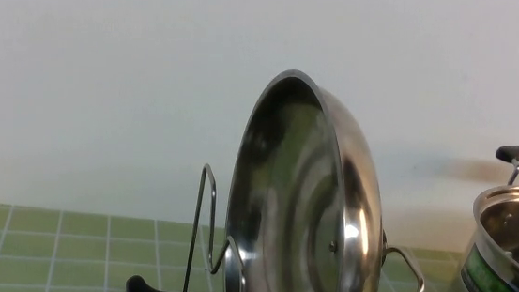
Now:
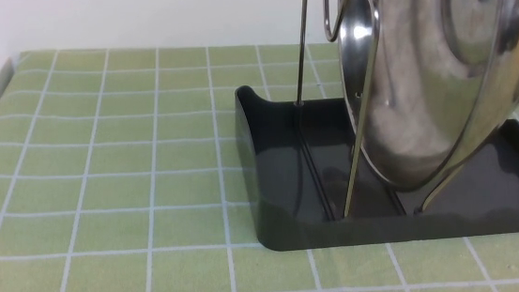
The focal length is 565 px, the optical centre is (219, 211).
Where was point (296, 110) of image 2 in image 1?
out of view
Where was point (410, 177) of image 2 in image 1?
out of view
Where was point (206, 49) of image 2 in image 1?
[109, 218]
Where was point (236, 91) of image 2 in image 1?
[128, 281]
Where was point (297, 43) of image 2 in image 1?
[191, 224]
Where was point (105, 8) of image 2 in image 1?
[16, 172]
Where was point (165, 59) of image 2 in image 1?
[67, 224]
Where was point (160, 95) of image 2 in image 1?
[55, 264]
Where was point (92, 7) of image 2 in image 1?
[3, 168]
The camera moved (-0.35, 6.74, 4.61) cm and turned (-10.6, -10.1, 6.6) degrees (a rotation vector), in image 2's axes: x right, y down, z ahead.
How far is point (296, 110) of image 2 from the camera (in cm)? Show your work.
In image 1: out of view, so can't triangulate
Depth by eye ≈ 46.4 cm
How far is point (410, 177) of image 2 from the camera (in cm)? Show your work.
In image 1: out of view, so can't triangulate
Depth by eye ≈ 33.2 cm
